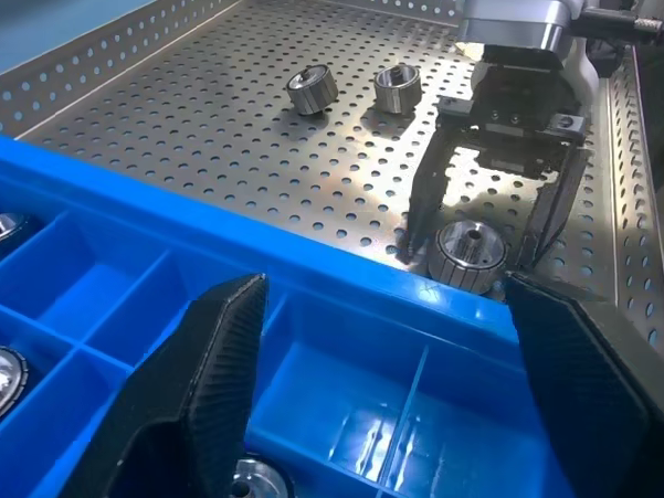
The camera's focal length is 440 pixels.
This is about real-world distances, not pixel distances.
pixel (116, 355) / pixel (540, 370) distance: 15.2 cm
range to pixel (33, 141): 31.0 cm
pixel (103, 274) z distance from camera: 21.2 cm
